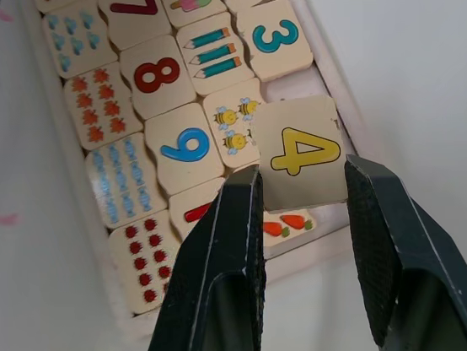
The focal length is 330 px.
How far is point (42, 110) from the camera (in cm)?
15.2
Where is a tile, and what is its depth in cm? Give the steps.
Location: (156, 73)
Endpoints: (131, 86), (184, 65)
Apparent span = sqrt((184 - 131)^2 + (86 - 65)^2) = 57 px
Physical span ≈ 2.6 cm
Distance from the camera = focal length * physical span / apparent span = 330 * 2.6 / 57 = 15.1 cm
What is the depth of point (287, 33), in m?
0.151
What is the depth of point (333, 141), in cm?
9.8
